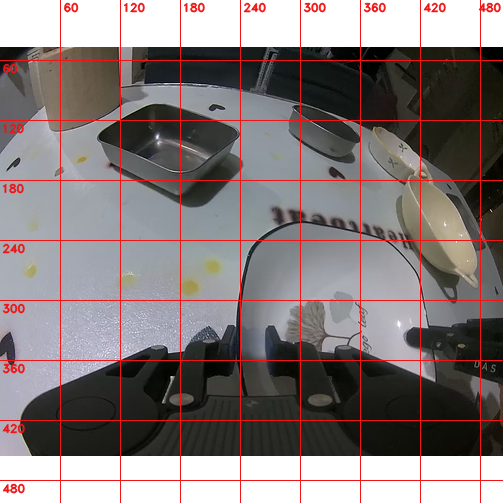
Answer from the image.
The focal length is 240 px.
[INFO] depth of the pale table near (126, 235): 19.0 cm.
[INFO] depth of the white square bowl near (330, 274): 20.3 cm.
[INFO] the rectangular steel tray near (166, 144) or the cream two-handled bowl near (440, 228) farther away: The cream two-handled bowl.
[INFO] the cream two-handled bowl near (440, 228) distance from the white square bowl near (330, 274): 30.8 cm.
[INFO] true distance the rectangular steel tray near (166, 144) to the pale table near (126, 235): 14.5 cm.
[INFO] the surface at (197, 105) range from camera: 31.5 cm.
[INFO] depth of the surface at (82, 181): 20.3 cm.
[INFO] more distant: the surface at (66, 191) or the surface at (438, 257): The surface at (438, 257).
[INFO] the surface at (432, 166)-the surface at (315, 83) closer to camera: The surface at (432, 166).
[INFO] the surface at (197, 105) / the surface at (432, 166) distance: 68.9 cm.
